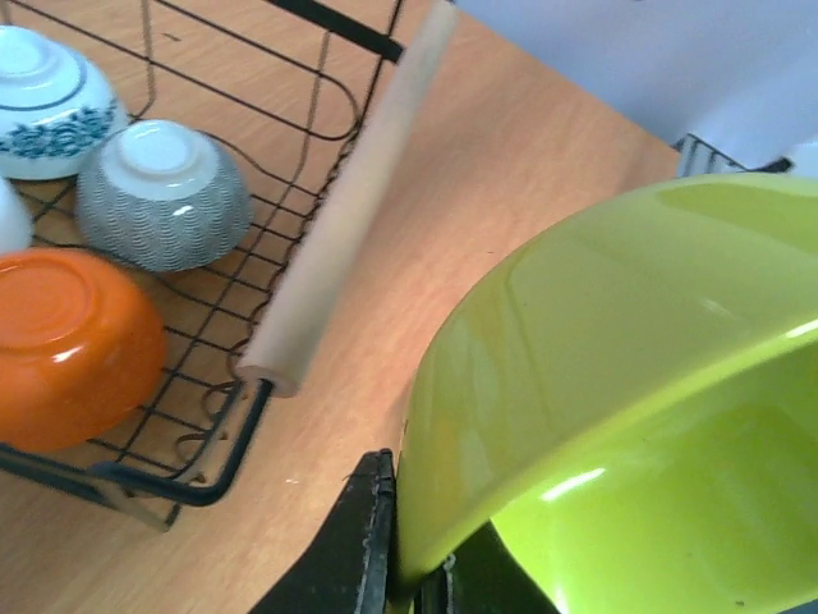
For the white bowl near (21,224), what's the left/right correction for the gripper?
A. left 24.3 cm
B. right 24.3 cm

A

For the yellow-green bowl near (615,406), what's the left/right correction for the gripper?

Right 1.9 cm

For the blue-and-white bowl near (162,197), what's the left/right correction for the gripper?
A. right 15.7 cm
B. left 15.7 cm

B

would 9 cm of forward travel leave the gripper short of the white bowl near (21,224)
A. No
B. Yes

B

